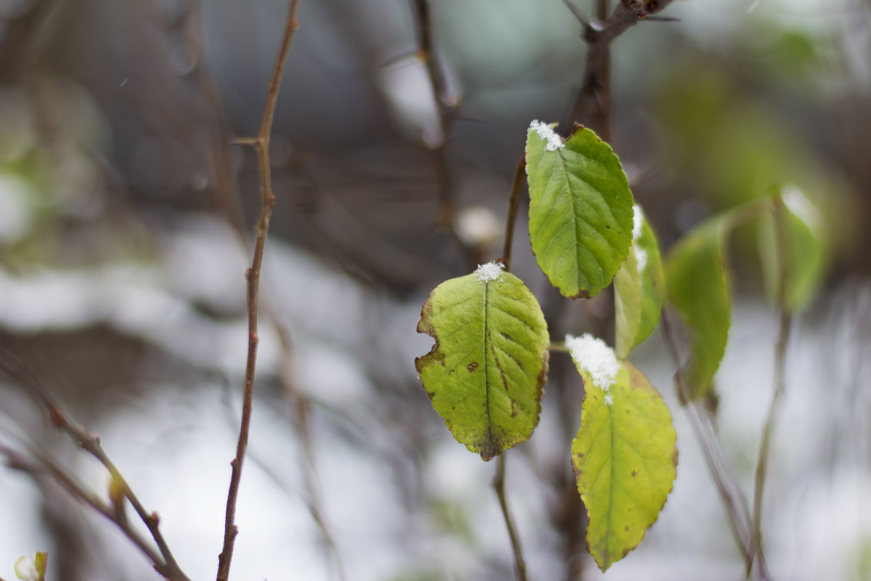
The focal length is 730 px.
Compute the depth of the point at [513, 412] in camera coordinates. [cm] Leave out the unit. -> 13.5
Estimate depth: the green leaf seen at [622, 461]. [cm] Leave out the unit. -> 14.6
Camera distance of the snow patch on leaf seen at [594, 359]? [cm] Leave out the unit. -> 15.1
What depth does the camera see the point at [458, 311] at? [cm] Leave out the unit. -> 13.9
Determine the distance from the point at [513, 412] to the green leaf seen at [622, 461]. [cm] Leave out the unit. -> 2.8
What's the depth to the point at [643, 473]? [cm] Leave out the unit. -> 14.6
